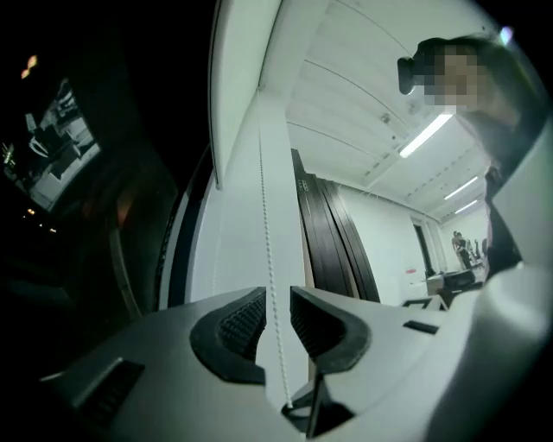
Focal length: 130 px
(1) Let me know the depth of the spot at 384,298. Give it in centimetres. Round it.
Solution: 151 cm
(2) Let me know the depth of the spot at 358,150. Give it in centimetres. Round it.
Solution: 165 cm
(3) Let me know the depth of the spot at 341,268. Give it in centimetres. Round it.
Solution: 52 cm
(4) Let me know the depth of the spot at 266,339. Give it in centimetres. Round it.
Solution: 21 cm
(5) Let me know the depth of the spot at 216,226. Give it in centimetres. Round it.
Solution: 28 cm
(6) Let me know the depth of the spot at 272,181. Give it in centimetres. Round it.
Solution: 39 cm
